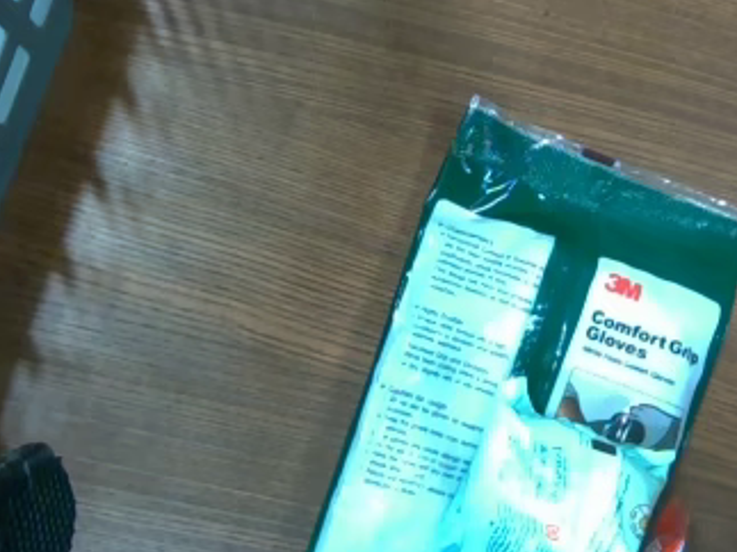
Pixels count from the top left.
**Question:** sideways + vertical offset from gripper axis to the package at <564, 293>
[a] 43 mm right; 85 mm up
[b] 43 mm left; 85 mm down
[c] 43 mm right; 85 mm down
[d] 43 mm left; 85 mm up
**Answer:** c

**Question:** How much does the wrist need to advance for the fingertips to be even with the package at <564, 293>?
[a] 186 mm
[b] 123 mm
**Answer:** a

